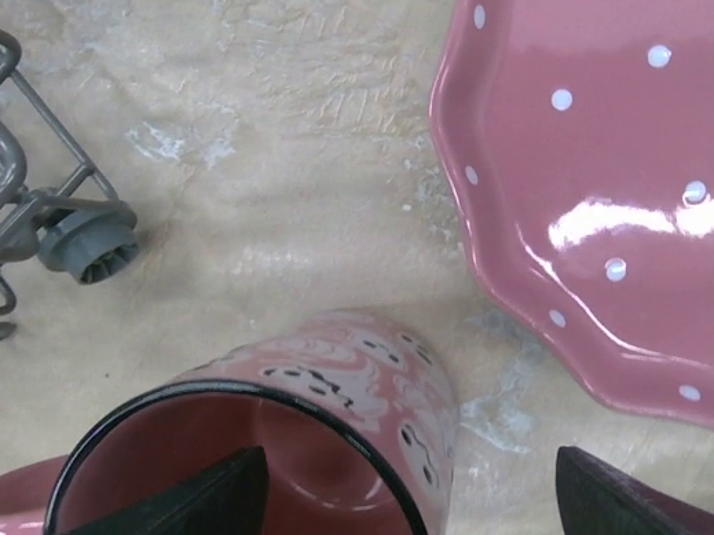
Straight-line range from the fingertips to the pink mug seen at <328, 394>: 31mm.
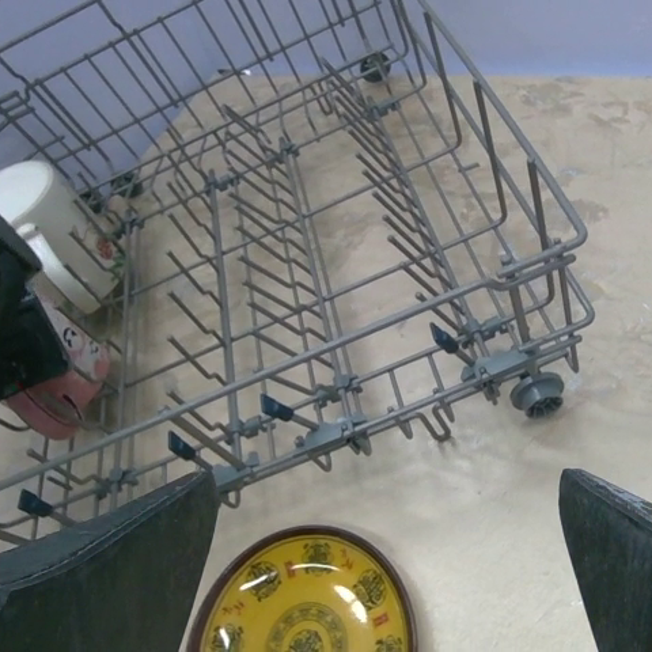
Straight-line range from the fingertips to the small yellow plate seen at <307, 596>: 275mm.
